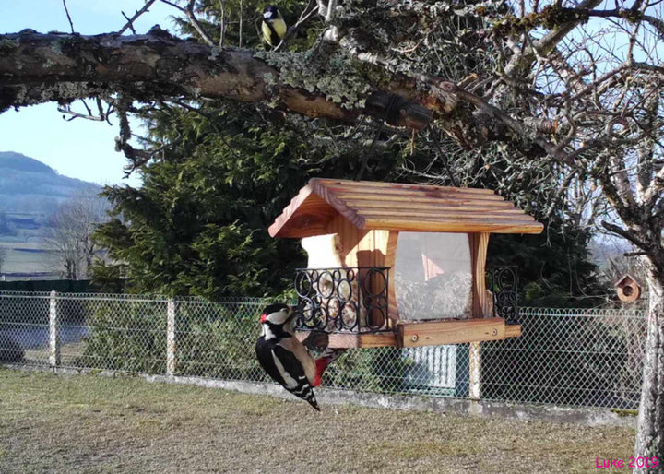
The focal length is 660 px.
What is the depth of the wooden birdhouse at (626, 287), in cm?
678.9
